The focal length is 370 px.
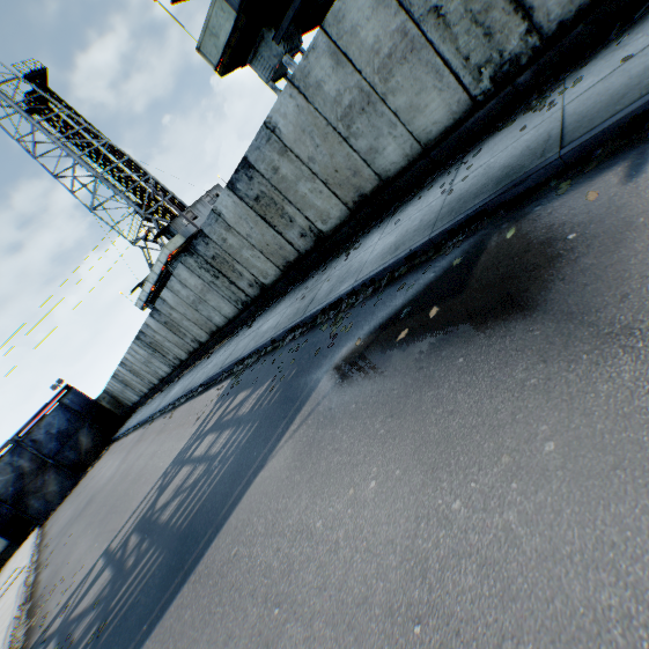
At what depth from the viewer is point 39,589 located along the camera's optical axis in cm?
1175

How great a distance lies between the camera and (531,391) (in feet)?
7.88

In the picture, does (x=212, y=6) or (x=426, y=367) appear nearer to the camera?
(x=426, y=367)

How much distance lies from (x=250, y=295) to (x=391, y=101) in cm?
860

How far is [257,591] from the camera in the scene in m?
3.29

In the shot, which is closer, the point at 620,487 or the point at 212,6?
the point at 620,487

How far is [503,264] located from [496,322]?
859 millimetres

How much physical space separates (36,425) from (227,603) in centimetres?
3802

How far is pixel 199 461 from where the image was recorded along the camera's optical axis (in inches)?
299

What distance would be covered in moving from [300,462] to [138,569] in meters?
3.95

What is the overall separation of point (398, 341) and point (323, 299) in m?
3.72

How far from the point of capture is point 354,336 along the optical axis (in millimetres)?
5587

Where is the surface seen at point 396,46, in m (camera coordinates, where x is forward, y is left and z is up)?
(6.30, -1.26, 4.85)

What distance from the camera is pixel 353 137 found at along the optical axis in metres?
7.80

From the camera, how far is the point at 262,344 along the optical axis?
32.2 feet

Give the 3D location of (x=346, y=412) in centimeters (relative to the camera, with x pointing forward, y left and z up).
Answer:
(419, -25, -99)

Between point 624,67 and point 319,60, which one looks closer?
point 624,67

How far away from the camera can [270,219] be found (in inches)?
417

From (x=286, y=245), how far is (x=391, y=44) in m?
5.89

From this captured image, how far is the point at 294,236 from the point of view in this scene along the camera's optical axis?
10.7m

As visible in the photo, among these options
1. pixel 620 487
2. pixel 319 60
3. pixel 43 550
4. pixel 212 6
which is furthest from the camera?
pixel 43 550

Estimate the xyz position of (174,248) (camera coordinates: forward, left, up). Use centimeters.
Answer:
(3024, 1204, 617)

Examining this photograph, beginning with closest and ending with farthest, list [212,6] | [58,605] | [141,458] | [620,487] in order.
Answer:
1. [620,487]
2. [58,605]
3. [212,6]
4. [141,458]
